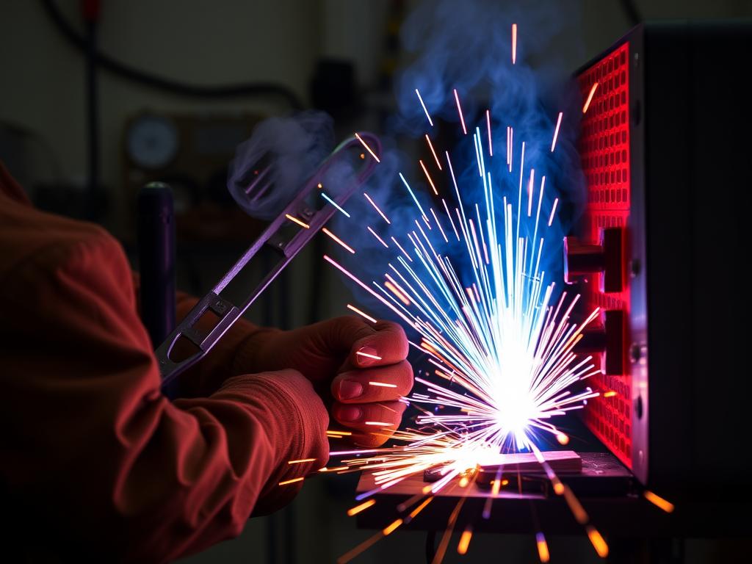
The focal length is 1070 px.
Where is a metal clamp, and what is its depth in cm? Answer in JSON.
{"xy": [277, 244], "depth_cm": 105.3}
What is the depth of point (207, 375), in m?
1.263
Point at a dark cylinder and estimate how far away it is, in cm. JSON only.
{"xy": [157, 260], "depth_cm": 114.7}
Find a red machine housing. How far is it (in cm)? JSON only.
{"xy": [601, 219], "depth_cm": 99.7}
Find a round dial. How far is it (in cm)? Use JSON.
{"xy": [152, 142], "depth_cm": 218.3}
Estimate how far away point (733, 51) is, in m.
0.880
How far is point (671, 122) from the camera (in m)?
0.881
